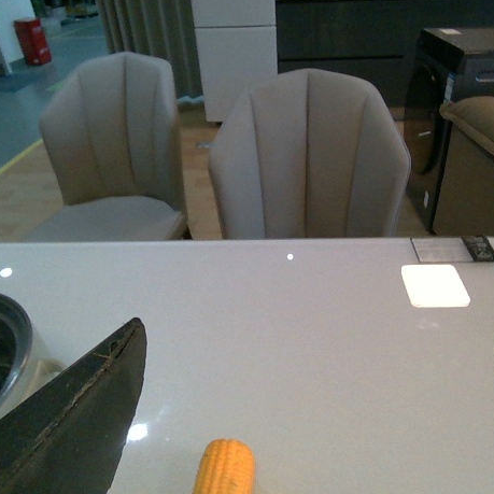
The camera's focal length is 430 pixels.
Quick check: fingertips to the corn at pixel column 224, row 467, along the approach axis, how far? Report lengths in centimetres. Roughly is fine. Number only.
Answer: 15
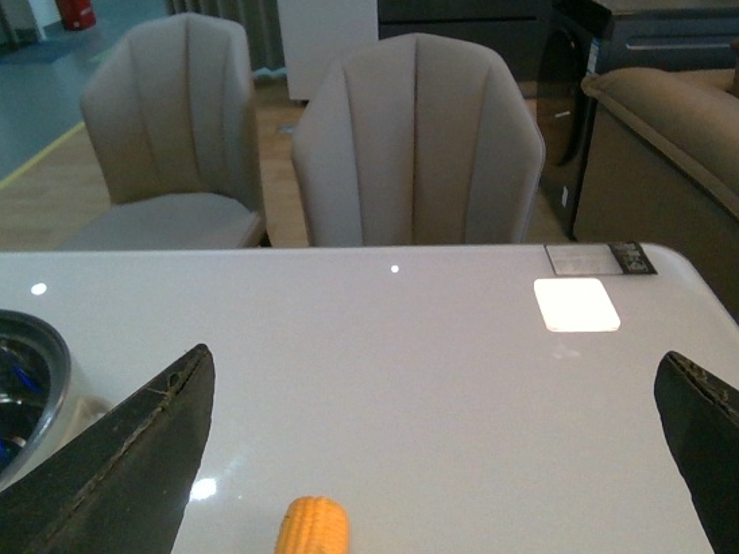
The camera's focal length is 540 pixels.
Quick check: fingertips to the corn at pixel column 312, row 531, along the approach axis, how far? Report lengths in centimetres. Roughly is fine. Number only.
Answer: 15
